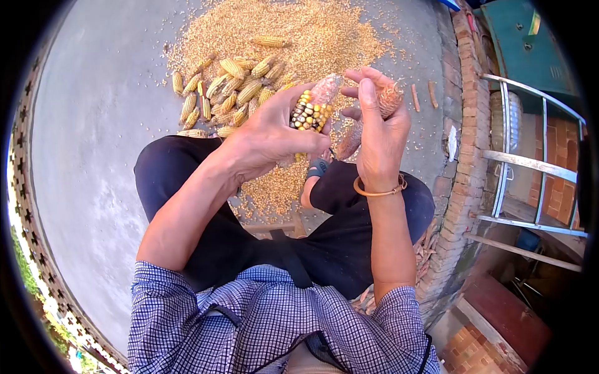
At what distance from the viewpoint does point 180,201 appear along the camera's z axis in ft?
0.630

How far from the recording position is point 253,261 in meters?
0.358

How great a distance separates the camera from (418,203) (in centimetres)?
28.9

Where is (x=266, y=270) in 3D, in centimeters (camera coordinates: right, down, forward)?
(-6.3, 16.0, 33.1)

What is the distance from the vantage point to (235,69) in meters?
0.509

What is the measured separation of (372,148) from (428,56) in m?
0.962

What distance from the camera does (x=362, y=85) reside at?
0.171 meters

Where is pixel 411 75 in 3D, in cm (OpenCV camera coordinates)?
(52.4, -51.6, 68.1)

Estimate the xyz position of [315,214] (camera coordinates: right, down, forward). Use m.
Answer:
(0.062, 0.123, 0.789)

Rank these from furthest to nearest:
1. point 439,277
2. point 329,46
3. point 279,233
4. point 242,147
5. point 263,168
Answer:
point 439,277 > point 329,46 > point 279,233 > point 263,168 > point 242,147

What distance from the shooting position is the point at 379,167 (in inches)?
7.46

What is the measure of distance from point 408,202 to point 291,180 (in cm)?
49.5

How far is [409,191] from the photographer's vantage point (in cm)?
29.9

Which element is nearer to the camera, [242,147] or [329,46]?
[242,147]

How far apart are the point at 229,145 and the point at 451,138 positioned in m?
1.109

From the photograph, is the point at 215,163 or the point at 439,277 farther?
the point at 439,277

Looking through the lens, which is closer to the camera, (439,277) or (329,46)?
(329,46)

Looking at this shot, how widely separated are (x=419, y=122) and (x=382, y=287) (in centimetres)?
77.2

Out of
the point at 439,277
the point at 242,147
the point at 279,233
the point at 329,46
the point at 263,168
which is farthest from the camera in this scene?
the point at 439,277

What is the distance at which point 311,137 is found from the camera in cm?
17.8

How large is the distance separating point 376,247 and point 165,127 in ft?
2.619

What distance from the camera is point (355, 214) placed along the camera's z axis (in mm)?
386

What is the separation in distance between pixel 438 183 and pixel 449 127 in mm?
320
